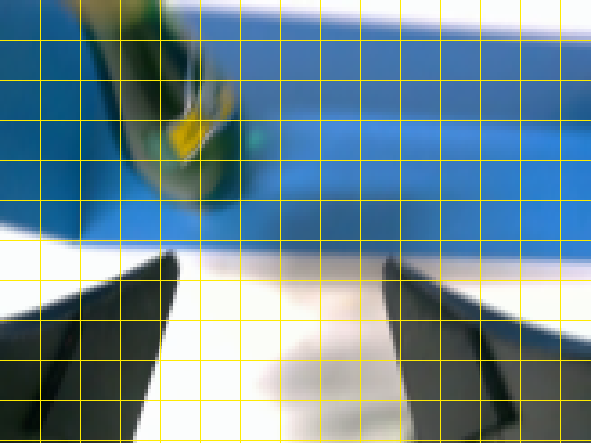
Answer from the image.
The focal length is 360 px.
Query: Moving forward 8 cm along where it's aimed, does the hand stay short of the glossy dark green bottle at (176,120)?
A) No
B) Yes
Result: A) No
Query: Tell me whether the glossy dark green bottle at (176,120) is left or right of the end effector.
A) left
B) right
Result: A) left
